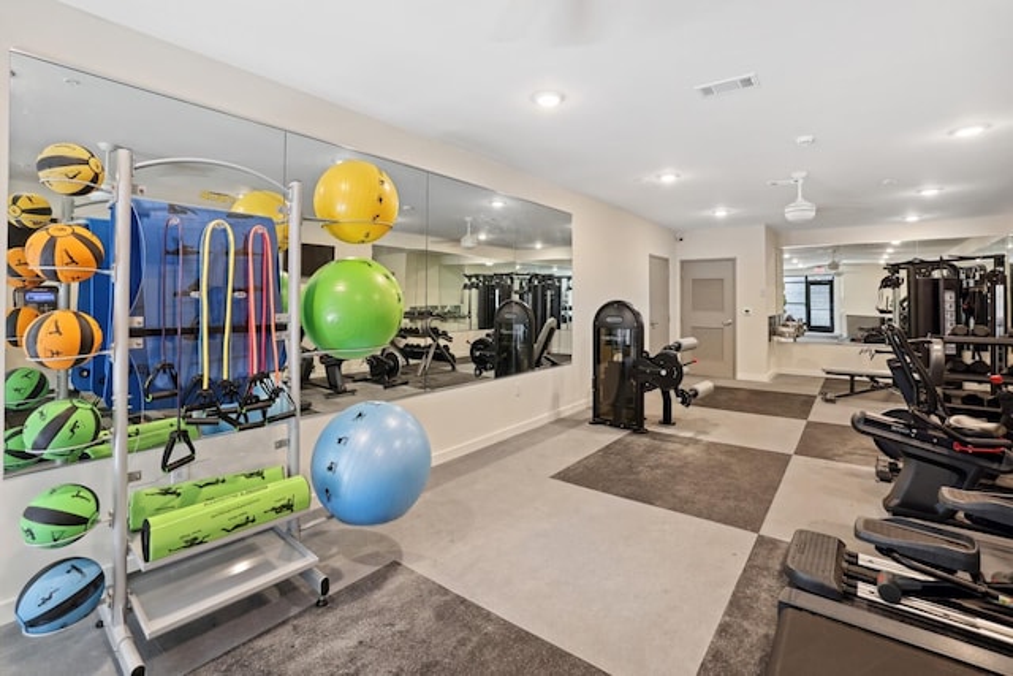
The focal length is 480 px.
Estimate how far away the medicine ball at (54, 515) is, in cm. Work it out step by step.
Edges: (19, 518), (99, 518)
True size ≈ 30.1 cm
Apparent size = 99 - 19 = 80 px
Depth = focal length · true size / apparent size = 480 · 30.1 / 80 = 180.6 cm
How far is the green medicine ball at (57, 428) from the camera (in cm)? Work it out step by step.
Edges: (23, 428), (101, 428)
True size ≈ 30.7 cm
Apparent size = 101 - 23 = 78 px
Depth = focal length · true size / apparent size = 480 · 30.7 / 78 = 188.9 cm
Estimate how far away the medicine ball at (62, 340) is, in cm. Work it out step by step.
Edges: (23, 340), (103, 340)
True size ≈ 30.6 cm
Apparent size = 103 - 23 = 80 px
Depth = focal length · true size / apparent size = 480 · 30.6 / 80 = 183.6 cm
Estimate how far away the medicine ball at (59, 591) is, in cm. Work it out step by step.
Edges: (14, 617), (104, 573)
True size ≈ 38.1 cm
Apparent size = √((104 - 14)² + (617 - 573)²) = 100 px
Depth = focal length · true size / apparent size = 480 · 38.1 / 100 = 182.9 cm
